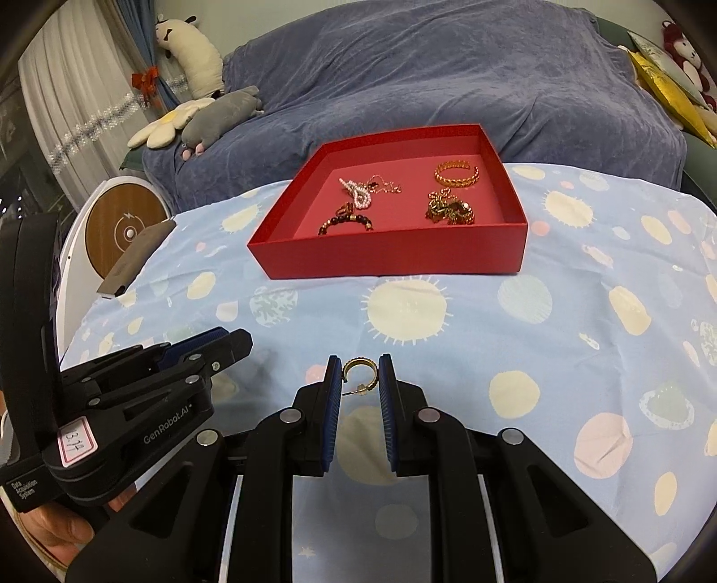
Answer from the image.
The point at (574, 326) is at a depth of 0.16m.
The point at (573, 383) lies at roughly 0.13m from the camera.
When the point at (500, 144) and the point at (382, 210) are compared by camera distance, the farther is the point at (500, 144).
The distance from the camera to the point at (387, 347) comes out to 0.19m.
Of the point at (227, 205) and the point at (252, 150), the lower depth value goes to the point at (227, 205).
